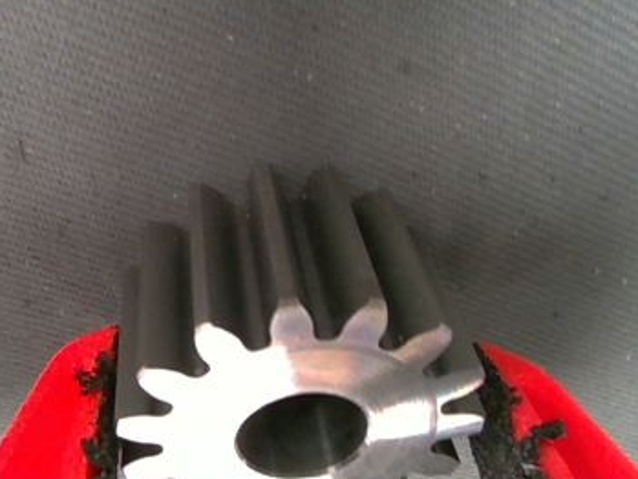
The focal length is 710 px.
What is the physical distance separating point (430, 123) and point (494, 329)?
0.040 m

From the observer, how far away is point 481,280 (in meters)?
0.106

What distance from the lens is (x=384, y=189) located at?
0.303ft

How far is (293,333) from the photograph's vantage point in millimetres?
72

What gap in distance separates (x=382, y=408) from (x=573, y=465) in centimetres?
1.9

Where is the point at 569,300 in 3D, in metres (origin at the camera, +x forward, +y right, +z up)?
(0.111, 0.037, -0.009)

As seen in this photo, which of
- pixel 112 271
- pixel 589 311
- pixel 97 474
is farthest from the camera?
pixel 589 311

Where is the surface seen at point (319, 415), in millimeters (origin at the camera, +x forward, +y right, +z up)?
(87, 0, -21)

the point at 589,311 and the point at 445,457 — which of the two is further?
the point at 589,311

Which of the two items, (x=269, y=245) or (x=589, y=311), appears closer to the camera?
(x=269, y=245)

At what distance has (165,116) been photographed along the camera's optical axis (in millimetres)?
80

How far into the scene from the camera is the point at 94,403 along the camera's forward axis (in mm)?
79

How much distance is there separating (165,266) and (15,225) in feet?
0.066

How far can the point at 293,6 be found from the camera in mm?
75

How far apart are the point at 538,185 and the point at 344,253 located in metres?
0.032

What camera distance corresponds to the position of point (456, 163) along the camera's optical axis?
0.302ft

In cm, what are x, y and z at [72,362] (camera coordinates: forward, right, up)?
(8.3, -2.9, -1.5)

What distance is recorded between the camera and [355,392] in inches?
3.07

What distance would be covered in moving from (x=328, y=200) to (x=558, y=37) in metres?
0.032

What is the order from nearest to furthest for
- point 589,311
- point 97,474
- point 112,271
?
point 97,474
point 112,271
point 589,311

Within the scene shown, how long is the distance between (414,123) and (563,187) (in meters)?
0.024

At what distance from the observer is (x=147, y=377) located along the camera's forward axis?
0.072m

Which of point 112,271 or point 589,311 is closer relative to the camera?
point 112,271
